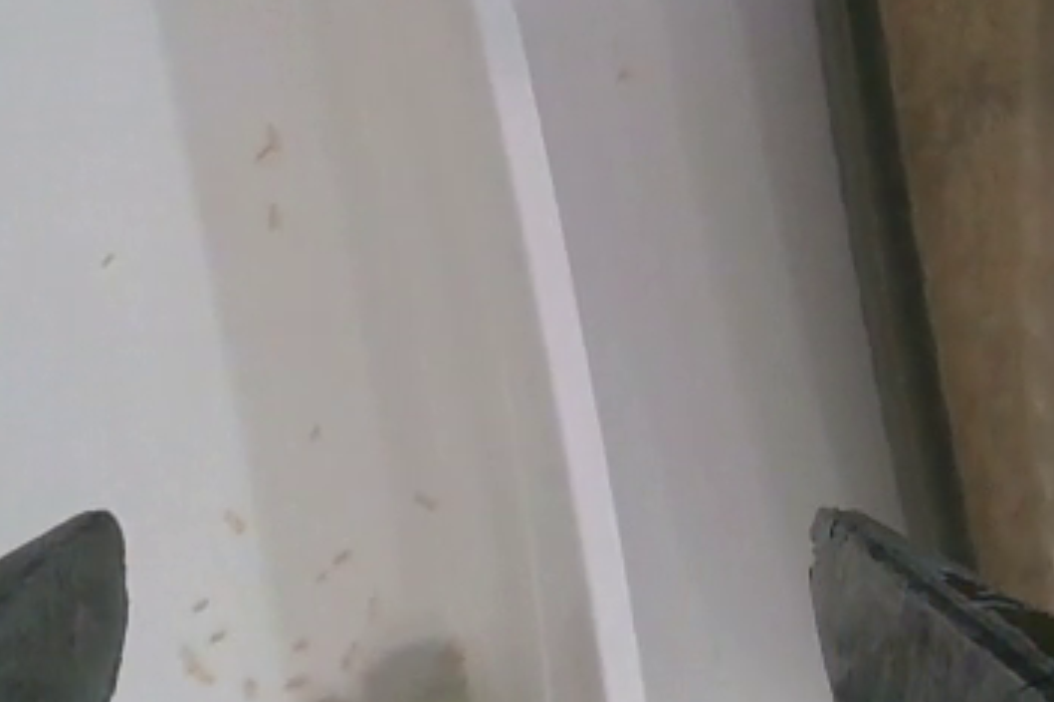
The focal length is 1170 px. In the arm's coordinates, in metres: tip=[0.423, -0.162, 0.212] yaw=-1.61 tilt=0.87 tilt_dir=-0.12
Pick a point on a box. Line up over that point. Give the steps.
Box: pixel (977, 126)
Going straight down, the gripper lands at: (413, 454)
Offset right in the picture ~ 0.127 m
Offset up in the picture ~ 0.079 m
Picture right, in the arm's axes = (cos(yaw), sin(yaw)) = (cos(-1.61), sin(-1.61)) = (-0.039, -0.999)
Picture up, in the arm's axes = (-sin(yaw), cos(yaw)) = (0.999, -0.039)
Move = offset right * picture right + offset up * picture up = 0.127 * (-0.039, -0.999) + 0.079 * (0.999, -0.039) = (0.074, -0.130) m
New position = tip + move = (0.423, -0.162) + (0.074, -0.130) = (0.497, -0.292) m
Distance to move = sqrt(0.074**2 + (-0.130)**2) = 0.150 m
Lined up to begin with (within 0.02 m)? 0.150 >= 0.02, so no
